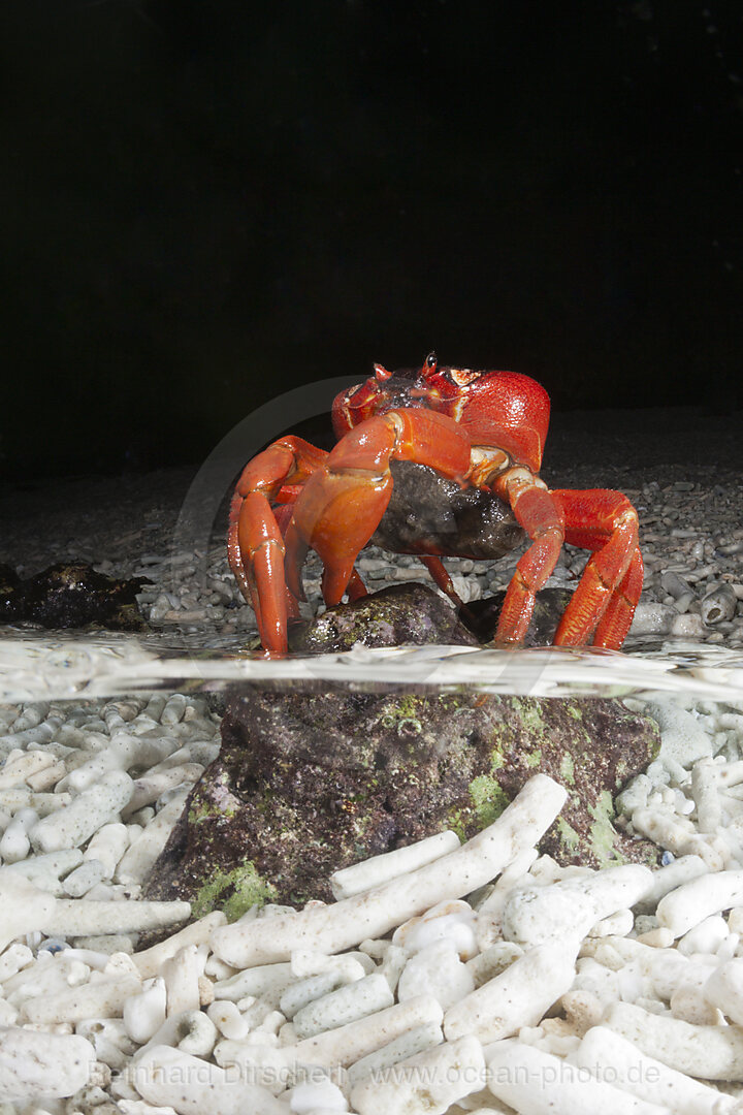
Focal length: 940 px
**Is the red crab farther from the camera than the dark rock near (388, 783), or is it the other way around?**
The red crab.

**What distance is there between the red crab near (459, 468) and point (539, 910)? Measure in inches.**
7.6 in.

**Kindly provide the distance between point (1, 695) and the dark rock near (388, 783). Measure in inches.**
10.1 in.

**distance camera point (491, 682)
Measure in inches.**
14.6 in.

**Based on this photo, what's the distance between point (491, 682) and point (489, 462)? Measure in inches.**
4.3 in.

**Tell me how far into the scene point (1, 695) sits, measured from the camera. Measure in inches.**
19.8 in.

